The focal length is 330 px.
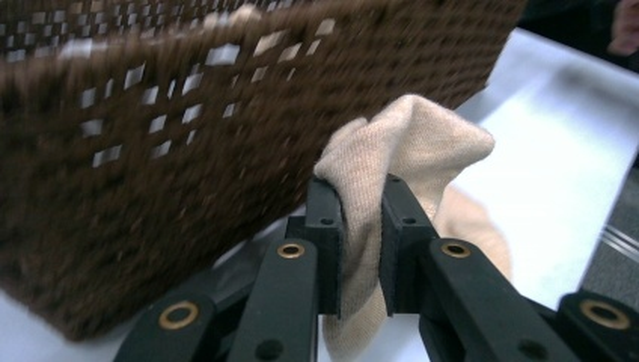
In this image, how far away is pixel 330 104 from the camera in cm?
16.4

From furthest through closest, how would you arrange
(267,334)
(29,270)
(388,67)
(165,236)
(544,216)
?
(544,216) > (388,67) > (165,236) > (29,270) > (267,334)

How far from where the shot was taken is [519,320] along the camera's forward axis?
0.051 metres

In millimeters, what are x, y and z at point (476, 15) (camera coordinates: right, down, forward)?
(110, -115, 227)

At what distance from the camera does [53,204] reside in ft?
0.316

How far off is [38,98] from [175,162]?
0.148 feet

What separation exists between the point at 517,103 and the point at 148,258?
0.361m

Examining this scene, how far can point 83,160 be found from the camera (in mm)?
94

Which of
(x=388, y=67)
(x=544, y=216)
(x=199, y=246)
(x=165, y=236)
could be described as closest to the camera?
(x=165, y=236)

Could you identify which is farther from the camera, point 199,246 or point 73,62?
point 199,246

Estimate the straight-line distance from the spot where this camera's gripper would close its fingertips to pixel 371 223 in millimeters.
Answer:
24

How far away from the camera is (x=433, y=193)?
13.2 centimetres

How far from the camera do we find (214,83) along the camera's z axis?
0.109m

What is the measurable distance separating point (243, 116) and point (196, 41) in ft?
0.120

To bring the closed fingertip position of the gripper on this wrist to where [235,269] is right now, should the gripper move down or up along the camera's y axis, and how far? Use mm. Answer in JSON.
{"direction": "down", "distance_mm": 41}

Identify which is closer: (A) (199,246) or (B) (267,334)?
(B) (267,334)

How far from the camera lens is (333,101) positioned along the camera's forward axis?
16.4 cm

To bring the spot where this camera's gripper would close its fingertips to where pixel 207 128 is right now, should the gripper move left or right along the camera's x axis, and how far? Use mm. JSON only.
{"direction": "left", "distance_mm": 51}

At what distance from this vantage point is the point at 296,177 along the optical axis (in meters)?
0.183

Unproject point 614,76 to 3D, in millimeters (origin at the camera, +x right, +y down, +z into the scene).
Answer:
(367, -131, 405)

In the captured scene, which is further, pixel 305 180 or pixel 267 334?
pixel 305 180

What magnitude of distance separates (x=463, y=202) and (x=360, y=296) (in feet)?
0.462

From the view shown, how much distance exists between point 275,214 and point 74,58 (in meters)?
0.129

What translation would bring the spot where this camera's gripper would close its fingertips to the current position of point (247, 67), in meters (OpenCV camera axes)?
(-0.035, -0.048, 0.001)

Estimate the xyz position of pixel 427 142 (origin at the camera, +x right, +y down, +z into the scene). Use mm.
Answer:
(36, -13, 111)

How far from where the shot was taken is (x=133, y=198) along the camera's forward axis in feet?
0.377

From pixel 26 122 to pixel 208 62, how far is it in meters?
0.049
